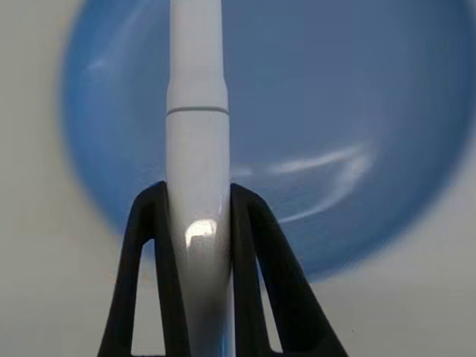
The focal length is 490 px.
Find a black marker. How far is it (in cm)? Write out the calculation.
Location: (196, 142)
Endpoints: (169, 208), (229, 206)
Apparent size = √((229 - 169)² + (208 - 206)²) = 60 px
Actual size ≈ 1.3 cm
Depth = focal length · actual size / apparent size = 490 · 1.3 / 60 = 10.6 cm
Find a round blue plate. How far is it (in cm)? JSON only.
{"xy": [379, 96], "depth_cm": 23.6}
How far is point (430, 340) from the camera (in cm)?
22.3
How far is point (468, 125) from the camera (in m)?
0.213
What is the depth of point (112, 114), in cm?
27.0
